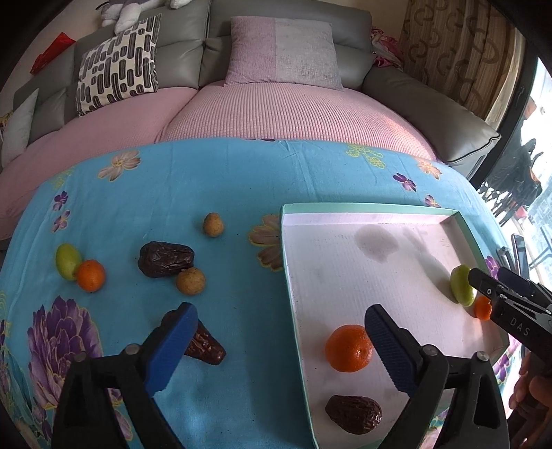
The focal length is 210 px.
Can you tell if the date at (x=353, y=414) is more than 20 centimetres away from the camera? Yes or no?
No.
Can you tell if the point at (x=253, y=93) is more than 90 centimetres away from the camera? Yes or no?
No.
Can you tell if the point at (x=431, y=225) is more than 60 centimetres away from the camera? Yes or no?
No.
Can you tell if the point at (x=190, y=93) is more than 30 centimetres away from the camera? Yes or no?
Yes.
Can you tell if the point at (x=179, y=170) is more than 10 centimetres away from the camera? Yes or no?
Yes.
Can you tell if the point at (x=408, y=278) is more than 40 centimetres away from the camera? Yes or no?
No.
